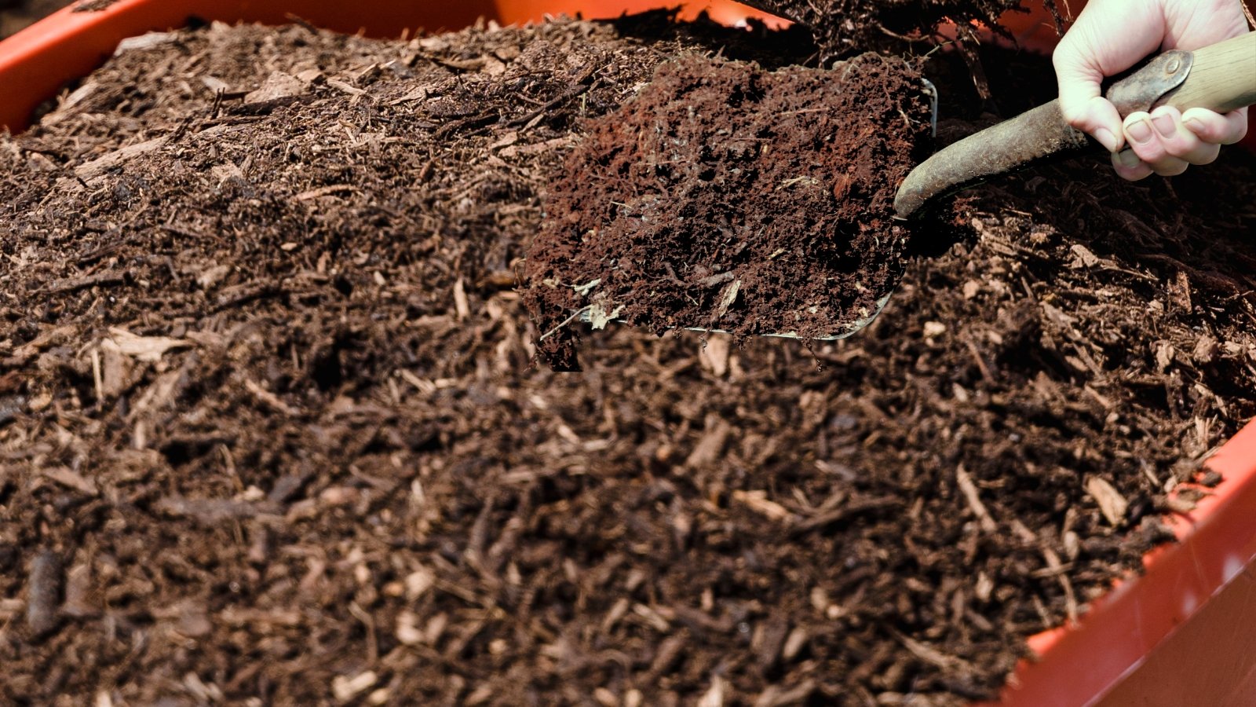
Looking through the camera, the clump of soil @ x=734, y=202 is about 64.7 cm away.
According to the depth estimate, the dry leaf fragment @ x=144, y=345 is 60.4 cm from the camera.
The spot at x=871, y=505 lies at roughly 53.8 cm from the camera.
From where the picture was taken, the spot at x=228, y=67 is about 81.2 cm away.
